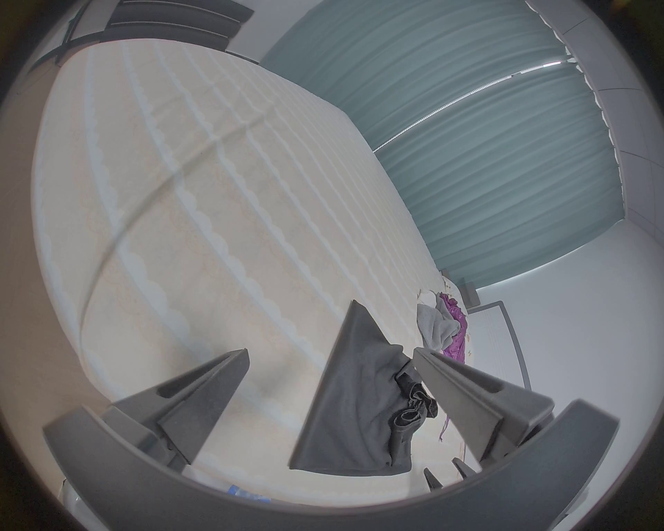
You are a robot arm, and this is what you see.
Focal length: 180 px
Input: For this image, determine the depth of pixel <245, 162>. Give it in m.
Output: Around 0.222 meters.
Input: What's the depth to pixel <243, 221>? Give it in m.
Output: Around 0.194 meters.
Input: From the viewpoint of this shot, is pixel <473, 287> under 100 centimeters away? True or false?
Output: False.
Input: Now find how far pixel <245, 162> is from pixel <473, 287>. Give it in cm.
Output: Around 212.0 centimeters.
